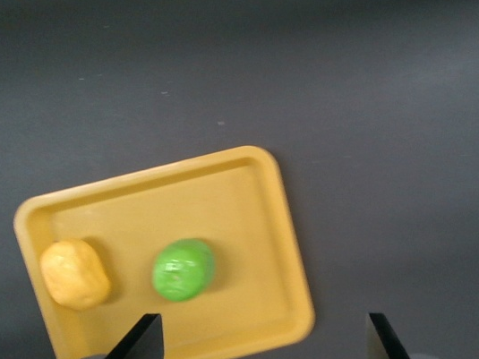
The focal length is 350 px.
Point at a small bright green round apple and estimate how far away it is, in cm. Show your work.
Position in the image: (183, 269)
Edge pixels: (153, 270), (213, 270)
Apparent size = 213 - 153 = 60 px
Actual size ~ 7.2 cm
Distance from the camera = focal length * actual size / apparent size = 350 * 7.2 / 60 = 42.0 cm
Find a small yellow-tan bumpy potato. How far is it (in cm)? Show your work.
Position in the image: (78, 285)
Edge pixels: (58, 241), (89, 307)
Apparent size = sqrt((89 - 58)**2 + (307 - 241)**2) = 73 px
Actual size ~ 8.7 cm
Distance from the camera = focal length * actual size / apparent size = 350 * 8.7 / 73 = 41.7 cm
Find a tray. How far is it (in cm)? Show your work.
Position in the image: (221, 198)
Edge pixels: (38, 301), (294, 238)
Apparent size = sqrt((294 - 38)**2 + (301 - 238)**2) = 264 px
Actual size ~ 32.9 cm
Distance from the camera = focal length * actual size / apparent size = 350 * 32.9 / 264 = 43.6 cm
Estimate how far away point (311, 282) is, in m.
0.477
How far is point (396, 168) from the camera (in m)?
0.471
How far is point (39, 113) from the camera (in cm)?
44.1
